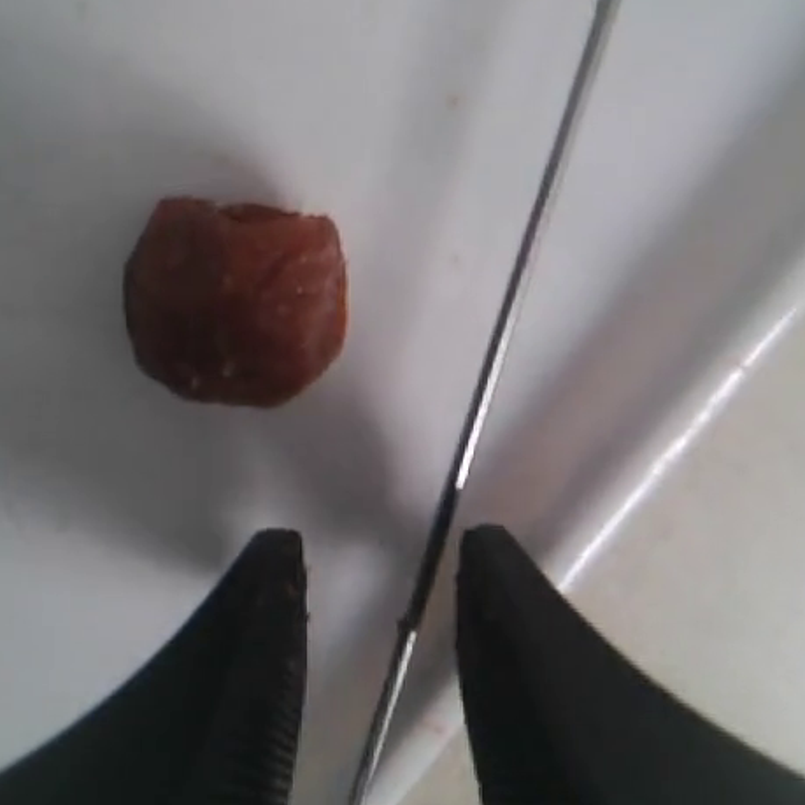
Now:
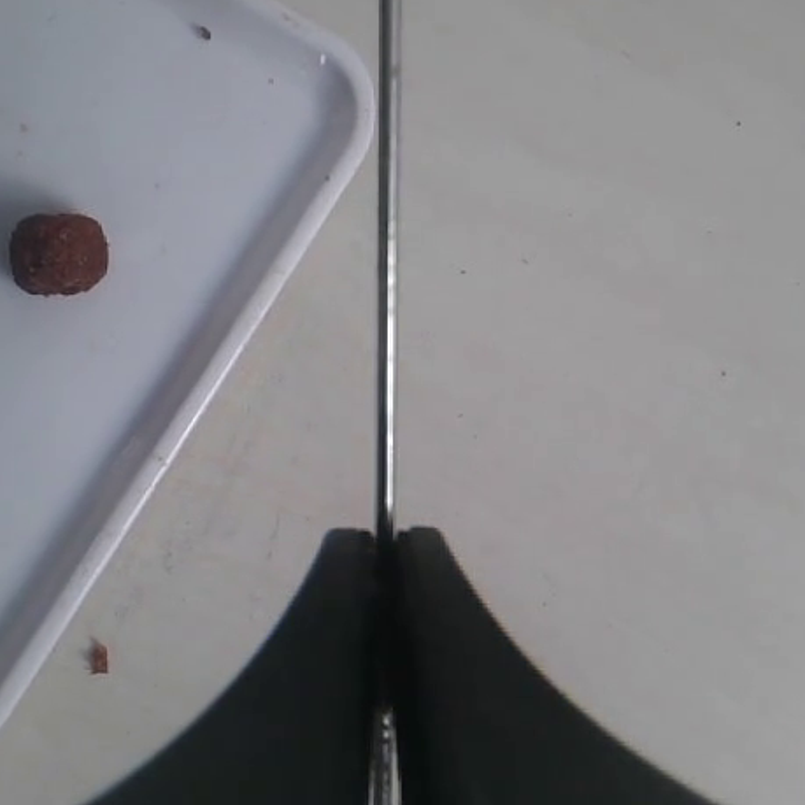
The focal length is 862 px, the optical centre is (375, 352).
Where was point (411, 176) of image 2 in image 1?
out of view
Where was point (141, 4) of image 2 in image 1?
out of view
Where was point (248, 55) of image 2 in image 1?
out of view
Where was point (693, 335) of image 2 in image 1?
out of view
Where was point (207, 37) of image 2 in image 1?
out of view
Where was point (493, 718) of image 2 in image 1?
on the gripper
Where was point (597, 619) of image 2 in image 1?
out of view
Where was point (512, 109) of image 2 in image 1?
out of view
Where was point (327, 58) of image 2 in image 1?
out of view
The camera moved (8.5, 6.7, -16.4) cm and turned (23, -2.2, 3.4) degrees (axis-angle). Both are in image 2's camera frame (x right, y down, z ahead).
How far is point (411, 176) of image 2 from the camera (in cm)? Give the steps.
In image 1: out of view, so can't triangulate
Estimated depth: about 28.6 cm
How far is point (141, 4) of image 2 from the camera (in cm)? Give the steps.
In image 1: out of view, so can't triangulate
Estimated depth: about 29.1 cm
